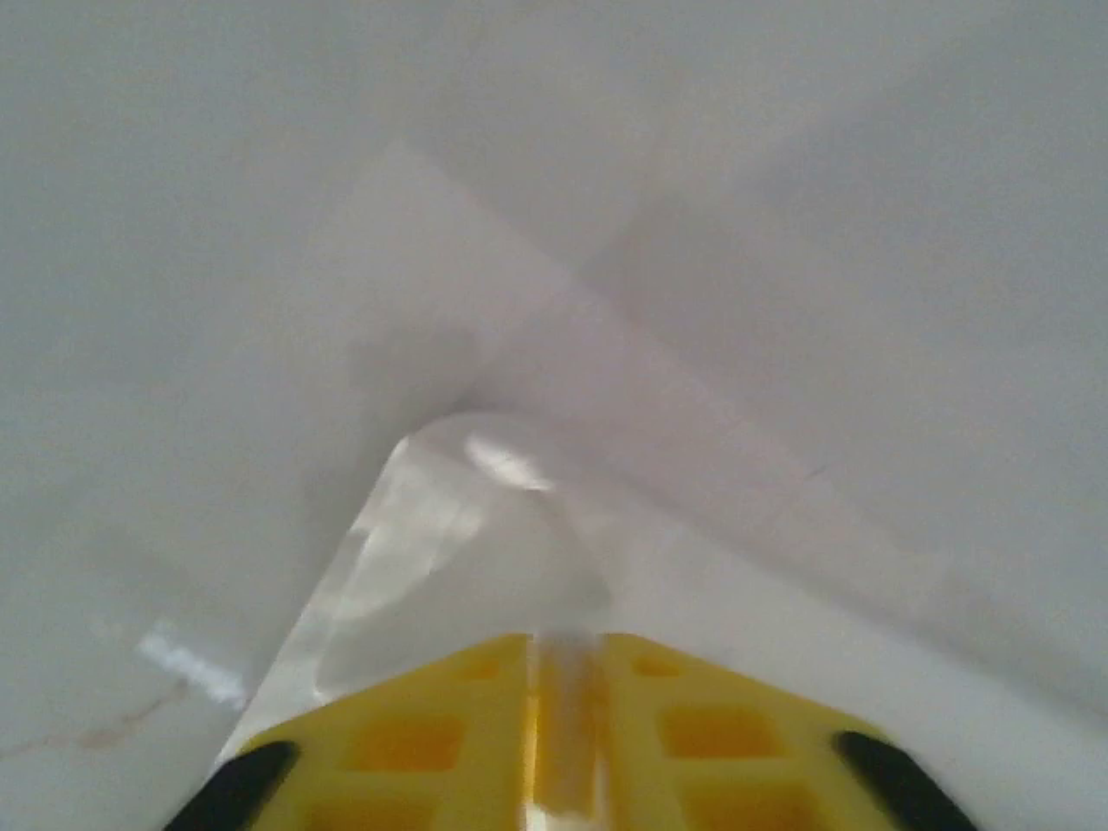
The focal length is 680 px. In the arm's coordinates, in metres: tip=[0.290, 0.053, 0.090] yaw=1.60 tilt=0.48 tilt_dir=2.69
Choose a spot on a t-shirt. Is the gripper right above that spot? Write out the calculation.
T-shirt: at (494, 537)
Where the gripper would land: (496, 552)
Offset right in the picture ≈ -0.001 m
Offset up in the picture ≈ 0.004 m
Picture right, in the arm's axes = (cos(yaw), sin(yaw)) = (cos(1.60), sin(1.60)) = (-0.029, 1.000)
Picture up, in the arm's axes = (-sin(yaw), cos(yaw)) = (-1.000, -0.029)
Move = offset right × picture right + offset up × picture up = -0.001 × (-0.029, 1.000) + 0.004 × (-1.000, -0.029) = (-0.004, -0.001) m
Target = tip + move = (0.290, 0.053) + (-0.004, -0.001) = (0.286, 0.052) m
Distance to move = √((-0.004)² + (-0.001)²) = 0.004 m
Lined up (within 0.02 m)? 0.004 < 0.02, so yes
